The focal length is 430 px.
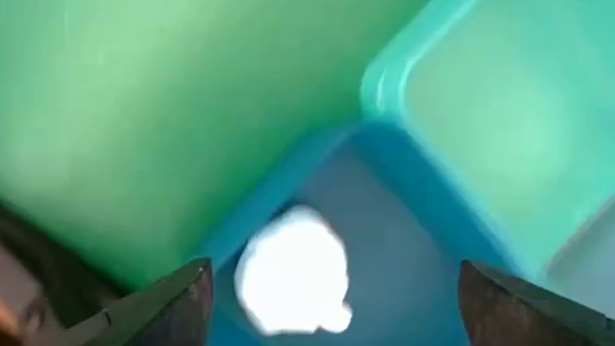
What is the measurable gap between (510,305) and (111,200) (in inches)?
6.68

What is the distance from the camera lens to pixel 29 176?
0.180 metres

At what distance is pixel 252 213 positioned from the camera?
0.196m

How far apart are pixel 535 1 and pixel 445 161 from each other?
91 millimetres

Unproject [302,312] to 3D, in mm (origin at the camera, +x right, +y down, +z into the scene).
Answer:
(-2, 64, 194)

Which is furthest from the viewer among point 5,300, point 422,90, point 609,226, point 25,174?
point 609,226

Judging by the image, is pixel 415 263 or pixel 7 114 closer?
pixel 7 114

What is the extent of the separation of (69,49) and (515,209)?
9.49 inches

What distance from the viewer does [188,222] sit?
0.667ft

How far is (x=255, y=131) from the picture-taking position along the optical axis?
0.669 ft

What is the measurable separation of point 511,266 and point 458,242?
0.034 m

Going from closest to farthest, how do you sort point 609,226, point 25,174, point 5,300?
point 5,300 < point 25,174 < point 609,226

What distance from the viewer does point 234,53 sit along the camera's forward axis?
0.195 metres

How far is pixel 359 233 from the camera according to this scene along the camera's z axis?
0.747ft

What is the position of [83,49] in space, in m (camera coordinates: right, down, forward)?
(-0.095, -0.052, 0.179)

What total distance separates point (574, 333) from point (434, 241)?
6.99 inches

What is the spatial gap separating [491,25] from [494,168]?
0.242ft

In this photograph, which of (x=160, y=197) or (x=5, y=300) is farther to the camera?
(x=160, y=197)

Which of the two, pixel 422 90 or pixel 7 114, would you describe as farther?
pixel 422 90

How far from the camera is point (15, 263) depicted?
0.159m

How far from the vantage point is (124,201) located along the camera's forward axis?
0.193 meters

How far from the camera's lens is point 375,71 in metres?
0.211

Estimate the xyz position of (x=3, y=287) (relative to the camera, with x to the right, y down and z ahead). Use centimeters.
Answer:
(-11.9, 4.5, 15.7)
